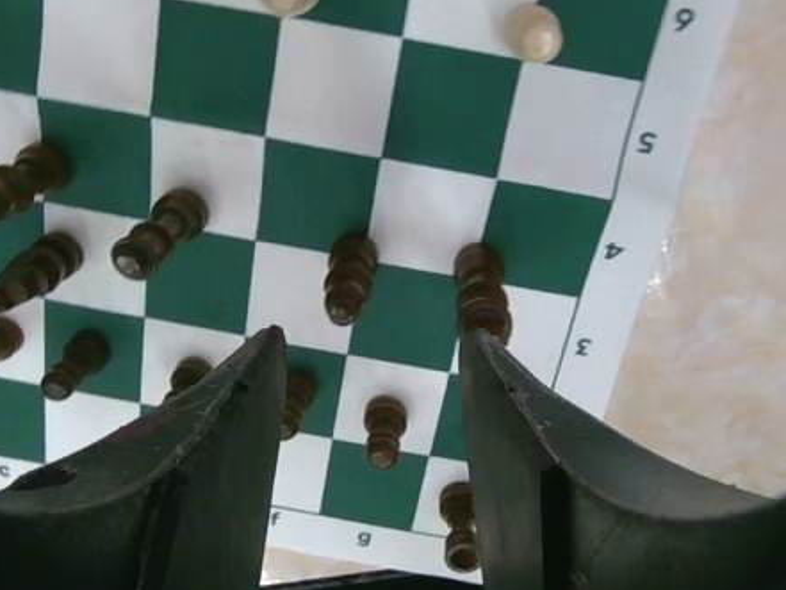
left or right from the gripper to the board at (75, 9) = Left
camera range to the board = 8.4 inches
